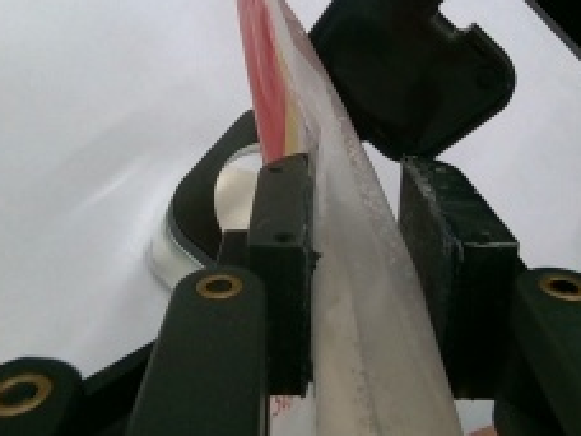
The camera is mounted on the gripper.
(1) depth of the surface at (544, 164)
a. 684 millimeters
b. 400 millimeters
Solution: b
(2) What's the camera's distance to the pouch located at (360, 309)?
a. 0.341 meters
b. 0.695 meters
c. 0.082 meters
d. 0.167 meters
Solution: c
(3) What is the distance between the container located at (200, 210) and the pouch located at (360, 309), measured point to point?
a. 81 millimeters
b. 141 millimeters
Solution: b
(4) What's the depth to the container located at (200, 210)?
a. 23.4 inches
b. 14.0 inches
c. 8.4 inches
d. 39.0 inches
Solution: c
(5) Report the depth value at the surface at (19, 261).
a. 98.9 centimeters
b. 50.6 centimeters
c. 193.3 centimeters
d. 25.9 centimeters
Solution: d
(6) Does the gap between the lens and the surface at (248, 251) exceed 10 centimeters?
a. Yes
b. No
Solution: b
